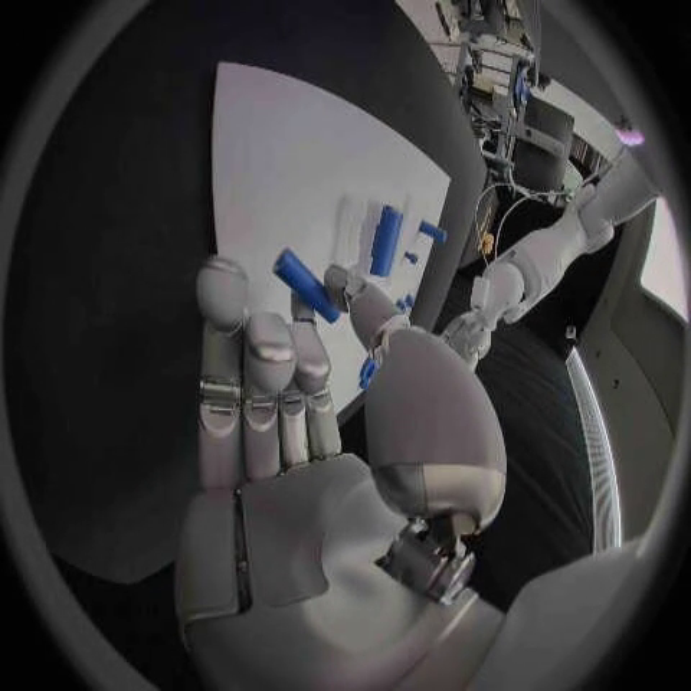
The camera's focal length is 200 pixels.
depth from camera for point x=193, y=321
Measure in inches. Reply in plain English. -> That's 4.7 in.
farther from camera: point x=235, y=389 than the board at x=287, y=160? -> no
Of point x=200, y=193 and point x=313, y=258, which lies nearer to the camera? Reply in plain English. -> It's point x=200, y=193.
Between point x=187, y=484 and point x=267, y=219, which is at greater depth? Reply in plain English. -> That would be point x=187, y=484.
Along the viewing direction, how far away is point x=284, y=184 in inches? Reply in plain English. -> About 4.6 in from the camera.
